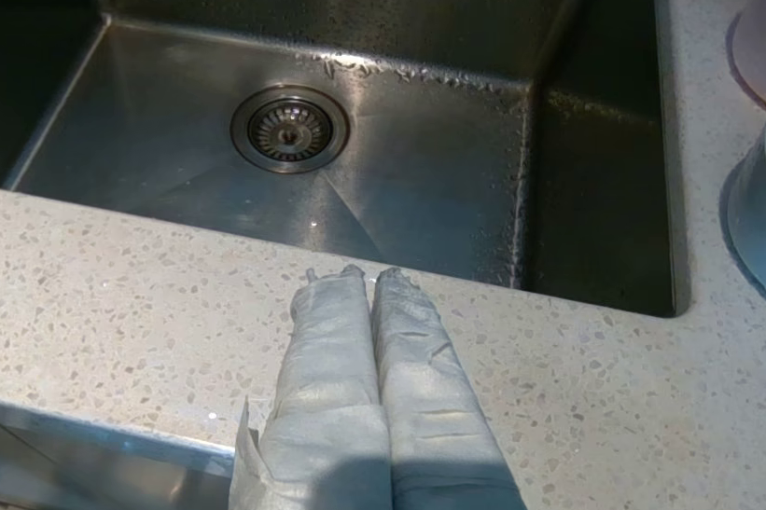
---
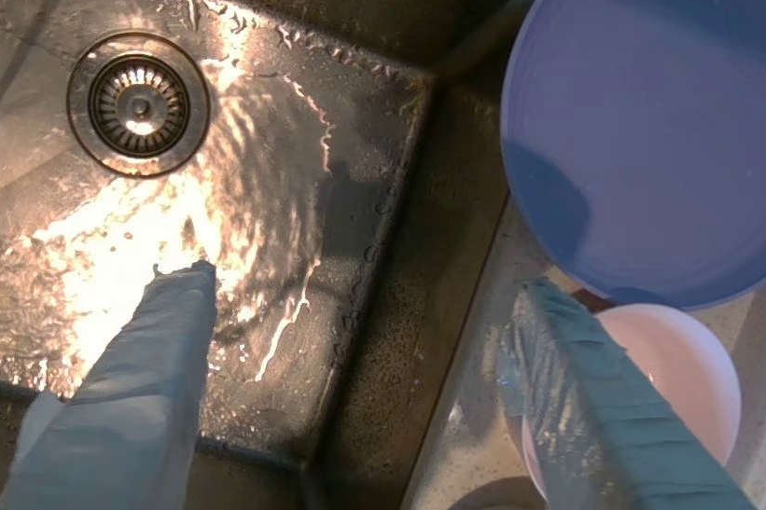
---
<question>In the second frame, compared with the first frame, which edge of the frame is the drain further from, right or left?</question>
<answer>right</answer>
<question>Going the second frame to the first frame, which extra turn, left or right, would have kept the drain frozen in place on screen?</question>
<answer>right</answer>
